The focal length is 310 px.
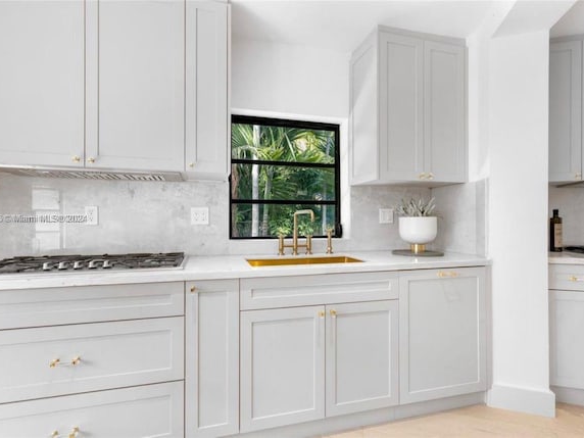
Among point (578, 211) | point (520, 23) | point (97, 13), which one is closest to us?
point (97, 13)

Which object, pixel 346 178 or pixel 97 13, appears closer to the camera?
pixel 97 13

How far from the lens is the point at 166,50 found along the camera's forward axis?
5.29ft

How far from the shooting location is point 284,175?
2445 mm

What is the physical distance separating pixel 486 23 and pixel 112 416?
9.79ft

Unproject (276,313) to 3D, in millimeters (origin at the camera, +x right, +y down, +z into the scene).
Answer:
(-81, 475, 1565)

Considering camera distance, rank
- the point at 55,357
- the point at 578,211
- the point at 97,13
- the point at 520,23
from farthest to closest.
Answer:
the point at 578,211
the point at 520,23
the point at 97,13
the point at 55,357

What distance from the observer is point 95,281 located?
129 cm

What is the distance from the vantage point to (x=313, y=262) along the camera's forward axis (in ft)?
7.07

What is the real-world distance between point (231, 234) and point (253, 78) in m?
1.11

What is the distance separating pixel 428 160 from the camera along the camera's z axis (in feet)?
7.08

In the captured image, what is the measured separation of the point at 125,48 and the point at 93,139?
49 cm

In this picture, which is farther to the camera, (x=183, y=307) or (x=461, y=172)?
(x=461, y=172)

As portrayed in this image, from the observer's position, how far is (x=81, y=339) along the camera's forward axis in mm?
1295

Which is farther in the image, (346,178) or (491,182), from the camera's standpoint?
(346,178)

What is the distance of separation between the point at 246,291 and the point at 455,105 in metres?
1.89

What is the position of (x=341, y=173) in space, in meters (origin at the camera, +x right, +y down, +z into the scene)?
(0.38, -0.36, 2.47)

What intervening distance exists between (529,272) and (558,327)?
42cm

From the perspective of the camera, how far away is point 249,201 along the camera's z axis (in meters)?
2.30

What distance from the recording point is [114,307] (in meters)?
1.34

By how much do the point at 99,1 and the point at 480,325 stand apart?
2.76m

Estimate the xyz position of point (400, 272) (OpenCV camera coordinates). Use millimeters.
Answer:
(613, 301, 1802)

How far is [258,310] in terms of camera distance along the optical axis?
1541 mm
